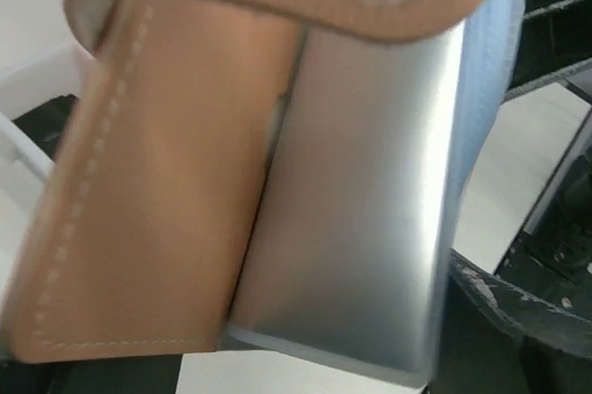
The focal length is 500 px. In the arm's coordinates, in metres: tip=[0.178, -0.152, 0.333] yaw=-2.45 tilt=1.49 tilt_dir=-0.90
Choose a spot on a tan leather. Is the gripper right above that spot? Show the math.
Tan leather: pixel (138, 236)
Spot straight below the gripper: (301, 242)
Error right in the image ≈ -0.036 m
Error up in the image ≈ -0.034 m
Image right, in the arm's axes = (cos(yaw), sin(yaw)) = (cos(-2.45), sin(-2.45)) = (-0.770, -0.638)
Image up, in the arm's axes = (-sin(yaw), cos(yaw)) = (0.638, -0.770)
Move = error right · image right + error up · image up = -0.036 · (-0.770, -0.638) + (-0.034) · (0.638, -0.770) = (0.006, 0.049) m
Target = tip + move = (0.178, -0.152) + (0.006, 0.049) = (0.184, -0.103) m
Distance to move = √(0.006² + 0.049²) = 0.049 m
Lined up (within 0.02 m)? 0.049 ≥ 0.02, so no
